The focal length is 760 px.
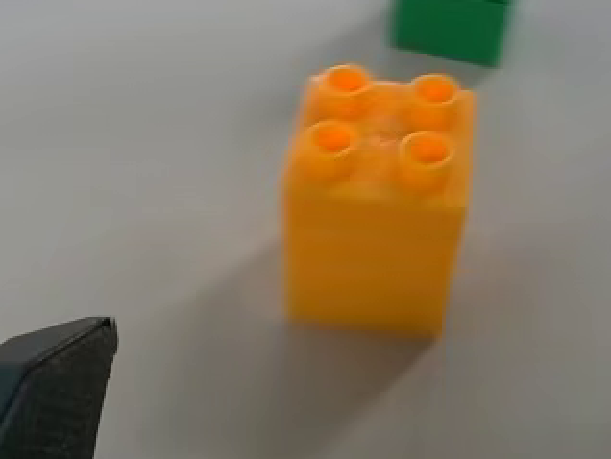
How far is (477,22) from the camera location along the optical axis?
8.76 inches

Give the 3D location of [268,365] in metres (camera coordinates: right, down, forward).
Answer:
(-0.008, 0.029, 0.159)

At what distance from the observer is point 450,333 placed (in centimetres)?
16.4

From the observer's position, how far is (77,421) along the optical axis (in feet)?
0.277

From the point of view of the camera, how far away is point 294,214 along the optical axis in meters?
0.148

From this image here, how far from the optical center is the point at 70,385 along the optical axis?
0.082 meters

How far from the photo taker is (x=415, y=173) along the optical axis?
0.459ft

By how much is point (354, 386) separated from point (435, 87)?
6.4cm

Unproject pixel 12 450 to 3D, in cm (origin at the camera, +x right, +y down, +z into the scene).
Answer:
(-2.6, 2.0, 6.6)

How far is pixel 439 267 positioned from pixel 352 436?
0.038m

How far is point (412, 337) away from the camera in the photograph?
0.536 ft

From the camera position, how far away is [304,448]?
0.478ft

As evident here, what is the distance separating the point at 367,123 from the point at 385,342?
0.046 meters

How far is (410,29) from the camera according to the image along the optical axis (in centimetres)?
22.9

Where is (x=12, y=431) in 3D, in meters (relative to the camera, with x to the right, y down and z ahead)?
(-0.026, 0.018, 0.067)
